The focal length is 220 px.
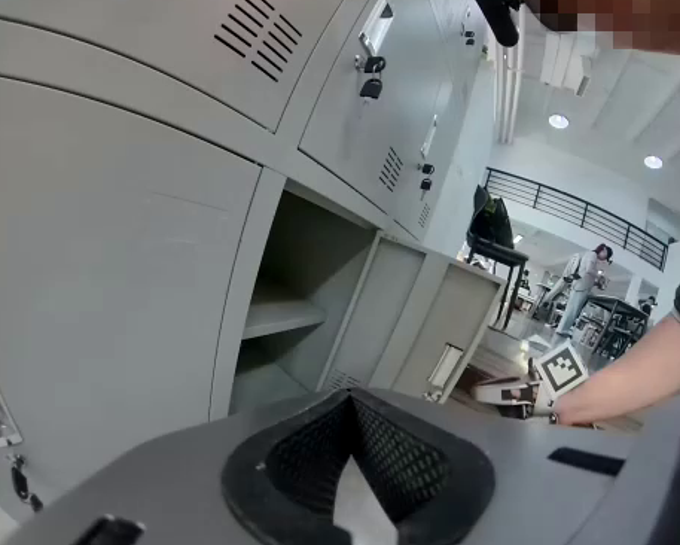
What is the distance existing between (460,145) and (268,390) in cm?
95.1

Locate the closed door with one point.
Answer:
(72, 279)

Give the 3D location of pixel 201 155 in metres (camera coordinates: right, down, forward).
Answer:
(-0.102, -0.088, 0.144)

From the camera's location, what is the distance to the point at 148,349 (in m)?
0.154

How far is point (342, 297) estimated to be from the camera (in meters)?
0.490

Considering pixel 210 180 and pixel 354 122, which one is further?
pixel 354 122

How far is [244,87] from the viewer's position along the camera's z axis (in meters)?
0.144

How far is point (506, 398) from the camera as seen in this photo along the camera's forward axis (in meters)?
0.290

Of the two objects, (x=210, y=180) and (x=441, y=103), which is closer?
(x=210, y=180)

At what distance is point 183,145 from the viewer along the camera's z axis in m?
0.130

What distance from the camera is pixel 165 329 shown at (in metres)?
0.165

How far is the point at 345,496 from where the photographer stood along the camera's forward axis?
0.249 m

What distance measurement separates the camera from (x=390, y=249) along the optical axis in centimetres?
43.4

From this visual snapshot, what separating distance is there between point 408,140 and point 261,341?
0.623 metres

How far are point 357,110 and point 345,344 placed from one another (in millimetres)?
430

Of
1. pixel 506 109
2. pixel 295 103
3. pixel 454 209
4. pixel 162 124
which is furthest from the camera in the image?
pixel 506 109

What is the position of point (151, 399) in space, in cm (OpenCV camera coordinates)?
(-18.8, 12.3, 16.4)

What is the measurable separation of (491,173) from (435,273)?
7329 millimetres
